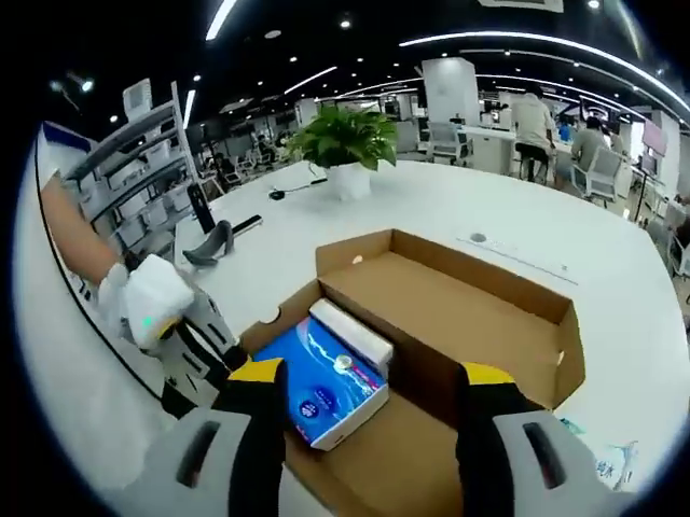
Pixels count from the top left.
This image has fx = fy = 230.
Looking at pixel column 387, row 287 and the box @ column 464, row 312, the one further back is pixel column 387, row 287.
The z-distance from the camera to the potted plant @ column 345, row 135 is 589 millimeters.
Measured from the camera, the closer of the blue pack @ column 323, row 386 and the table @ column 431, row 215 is the blue pack.
